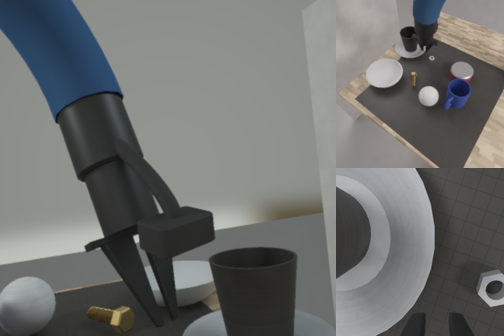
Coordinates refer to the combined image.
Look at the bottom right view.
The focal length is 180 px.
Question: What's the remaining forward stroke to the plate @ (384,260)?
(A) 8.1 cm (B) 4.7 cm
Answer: (B)

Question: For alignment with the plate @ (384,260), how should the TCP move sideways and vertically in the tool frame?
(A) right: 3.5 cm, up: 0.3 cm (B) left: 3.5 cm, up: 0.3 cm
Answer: (B)

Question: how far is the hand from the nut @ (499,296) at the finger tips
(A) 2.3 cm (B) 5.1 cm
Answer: (B)

